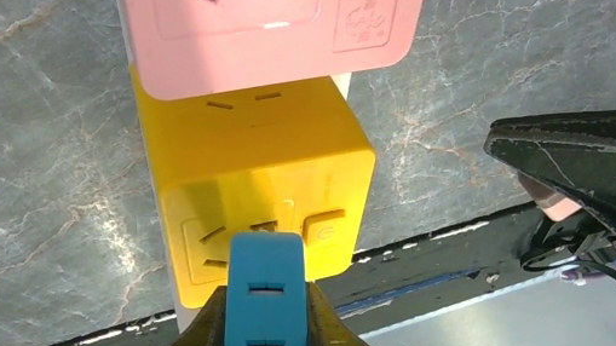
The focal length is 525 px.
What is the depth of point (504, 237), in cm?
39.4
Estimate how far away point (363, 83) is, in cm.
23.8
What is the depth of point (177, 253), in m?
0.14
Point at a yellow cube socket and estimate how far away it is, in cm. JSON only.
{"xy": [260, 166], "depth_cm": 13.1}
